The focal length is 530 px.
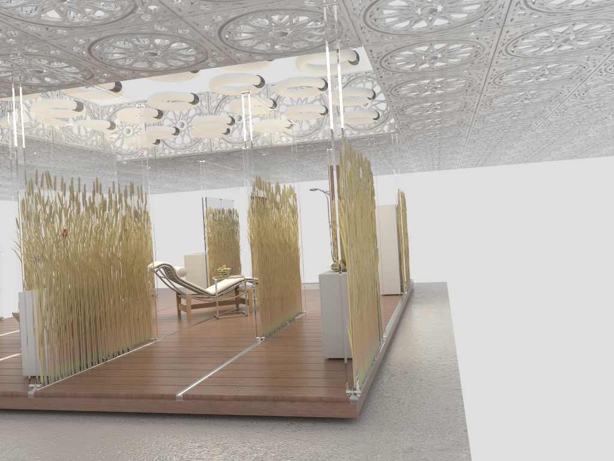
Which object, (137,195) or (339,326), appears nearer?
(339,326)

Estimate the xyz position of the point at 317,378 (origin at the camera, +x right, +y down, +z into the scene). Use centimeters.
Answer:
(8, 110, 397)

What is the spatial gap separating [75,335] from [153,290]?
134 cm

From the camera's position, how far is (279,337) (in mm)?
5642

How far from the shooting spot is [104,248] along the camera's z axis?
500cm

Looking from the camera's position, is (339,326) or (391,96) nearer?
(339,326)

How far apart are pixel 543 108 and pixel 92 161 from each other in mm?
6676

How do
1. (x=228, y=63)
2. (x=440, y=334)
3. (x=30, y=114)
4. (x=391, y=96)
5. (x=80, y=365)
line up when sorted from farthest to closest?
(x=391, y=96) → (x=440, y=334) → (x=228, y=63) → (x=80, y=365) → (x=30, y=114)

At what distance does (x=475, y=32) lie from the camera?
4.78m

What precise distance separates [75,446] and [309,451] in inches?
58.8

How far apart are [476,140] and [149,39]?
8.09 m

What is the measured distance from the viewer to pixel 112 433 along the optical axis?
355 centimetres

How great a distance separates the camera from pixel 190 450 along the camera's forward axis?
3174 millimetres

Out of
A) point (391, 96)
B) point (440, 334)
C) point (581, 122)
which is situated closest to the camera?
point (440, 334)

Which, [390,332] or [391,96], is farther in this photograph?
[391,96]

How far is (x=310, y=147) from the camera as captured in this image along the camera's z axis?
1068cm

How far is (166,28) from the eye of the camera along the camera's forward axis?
427 cm

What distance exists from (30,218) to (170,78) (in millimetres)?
2863

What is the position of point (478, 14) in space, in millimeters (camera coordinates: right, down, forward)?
(1407, -1772, 4371)

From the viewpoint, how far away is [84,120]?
15.8 feet

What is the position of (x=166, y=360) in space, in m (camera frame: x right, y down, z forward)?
(-1.28, 1.19, 4.88)

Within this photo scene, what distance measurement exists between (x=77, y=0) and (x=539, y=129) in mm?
8851

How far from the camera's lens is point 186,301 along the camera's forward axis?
7274 millimetres
